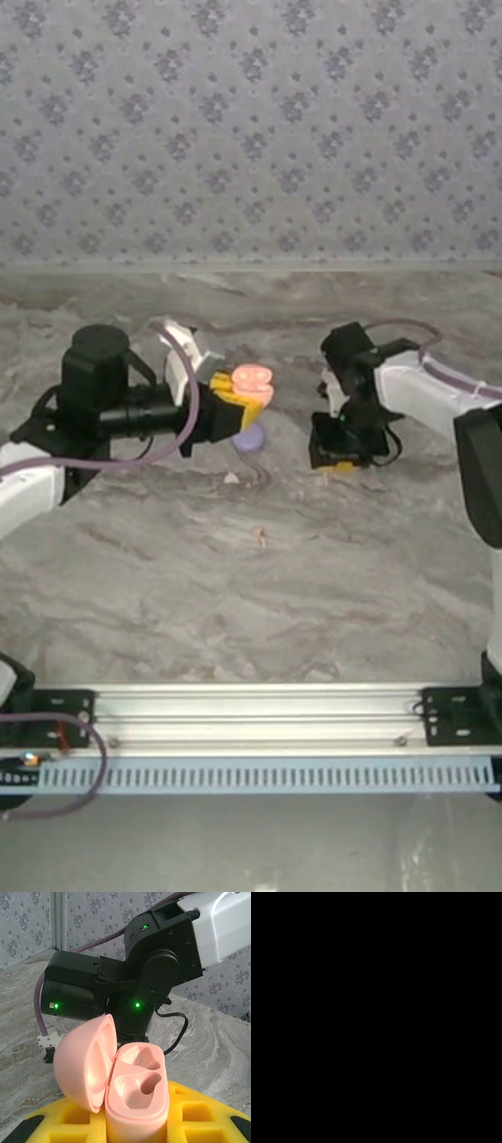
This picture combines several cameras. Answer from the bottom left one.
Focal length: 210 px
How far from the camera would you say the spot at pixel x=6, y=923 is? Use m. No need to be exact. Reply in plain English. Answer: The depth of the spot at pixel x=6, y=923 is 0.56 metres.
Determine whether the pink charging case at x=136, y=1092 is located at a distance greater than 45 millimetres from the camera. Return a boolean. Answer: True
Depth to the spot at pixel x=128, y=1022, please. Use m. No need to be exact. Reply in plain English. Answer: The camera sees the spot at pixel x=128, y=1022 at a depth of 0.23 metres.
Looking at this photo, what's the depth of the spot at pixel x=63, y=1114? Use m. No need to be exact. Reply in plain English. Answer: The distance between the lens and the spot at pixel x=63, y=1114 is 0.06 metres.
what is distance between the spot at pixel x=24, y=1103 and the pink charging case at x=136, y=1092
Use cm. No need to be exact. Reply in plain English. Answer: The Euclidean distance from the spot at pixel x=24, y=1103 to the pink charging case at x=136, y=1092 measures 31 centimetres.
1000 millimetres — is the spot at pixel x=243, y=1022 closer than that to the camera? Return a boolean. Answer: True
